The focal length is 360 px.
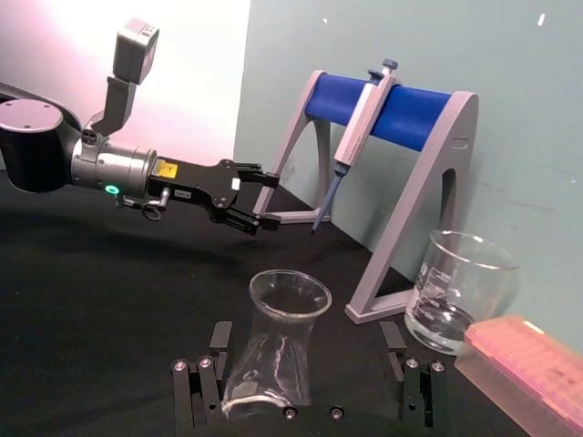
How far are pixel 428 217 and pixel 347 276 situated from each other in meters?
0.146

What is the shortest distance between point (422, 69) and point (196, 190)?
14.62 inches

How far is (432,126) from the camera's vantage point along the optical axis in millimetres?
391

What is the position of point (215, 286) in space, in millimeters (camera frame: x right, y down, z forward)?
(-90, 82, 438)

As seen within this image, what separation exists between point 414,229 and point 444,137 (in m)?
0.205

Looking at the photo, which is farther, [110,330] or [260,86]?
[260,86]

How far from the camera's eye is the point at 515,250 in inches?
16.37

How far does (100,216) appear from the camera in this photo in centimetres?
55.8

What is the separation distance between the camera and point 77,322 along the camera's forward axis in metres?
0.343

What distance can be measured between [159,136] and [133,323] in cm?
80.3

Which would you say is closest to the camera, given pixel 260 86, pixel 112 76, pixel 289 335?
pixel 289 335

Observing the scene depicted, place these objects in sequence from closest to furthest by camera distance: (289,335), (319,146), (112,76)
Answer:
(289,335)
(112,76)
(319,146)

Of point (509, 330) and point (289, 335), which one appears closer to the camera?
point (289, 335)

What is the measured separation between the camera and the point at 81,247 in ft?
1.530

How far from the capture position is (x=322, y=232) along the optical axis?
65.6 centimetres

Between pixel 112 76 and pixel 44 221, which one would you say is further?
pixel 44 221

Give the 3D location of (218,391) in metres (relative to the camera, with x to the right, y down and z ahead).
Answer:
(-0.025, 0.062, 0.127)

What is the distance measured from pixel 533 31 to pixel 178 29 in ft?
2.767

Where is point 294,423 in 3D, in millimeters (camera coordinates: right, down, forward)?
(2, 57, 99)

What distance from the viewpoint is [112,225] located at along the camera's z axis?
0.536 meters

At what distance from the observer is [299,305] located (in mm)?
213

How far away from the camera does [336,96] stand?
530 mm

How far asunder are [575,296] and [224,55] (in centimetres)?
97.4
